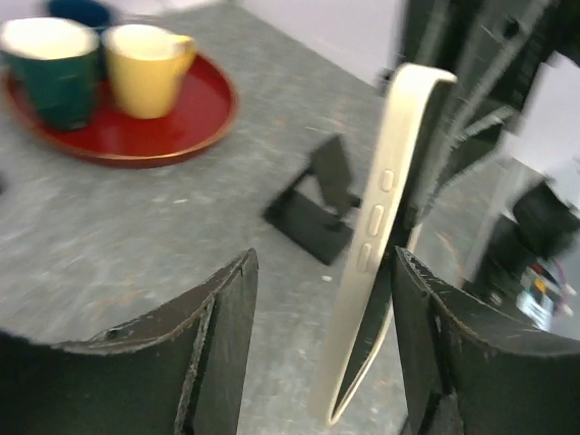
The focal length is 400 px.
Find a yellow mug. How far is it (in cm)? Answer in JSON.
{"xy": [151, 59], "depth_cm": 48.0}
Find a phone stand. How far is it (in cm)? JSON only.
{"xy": [320, 229], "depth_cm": 52.2}
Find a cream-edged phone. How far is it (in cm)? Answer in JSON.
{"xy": [415, 82], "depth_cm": 12.0}
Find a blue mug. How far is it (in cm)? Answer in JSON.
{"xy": [80, 8], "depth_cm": 55.5}
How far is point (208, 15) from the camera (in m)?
0.809
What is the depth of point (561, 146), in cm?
76.4
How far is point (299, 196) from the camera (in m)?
0.548
